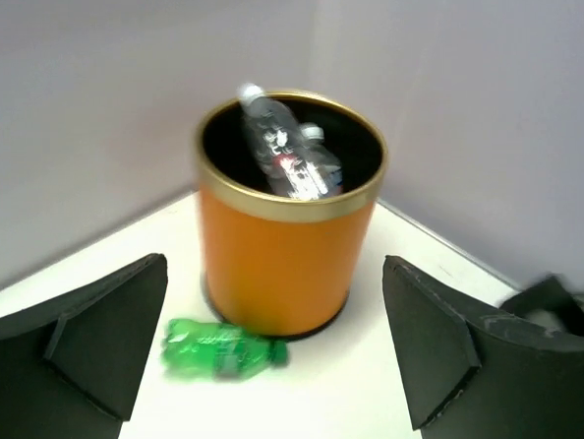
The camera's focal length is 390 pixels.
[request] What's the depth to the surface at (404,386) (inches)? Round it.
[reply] 5 inches
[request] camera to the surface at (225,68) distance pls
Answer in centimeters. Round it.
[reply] 66 centimeters
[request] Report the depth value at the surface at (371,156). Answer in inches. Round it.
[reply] 19 inches
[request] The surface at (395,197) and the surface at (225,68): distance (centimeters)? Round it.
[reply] 43 centimeters
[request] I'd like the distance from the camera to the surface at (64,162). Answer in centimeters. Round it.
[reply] 53 centimeters
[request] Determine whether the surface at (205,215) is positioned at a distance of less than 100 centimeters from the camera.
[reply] Yep
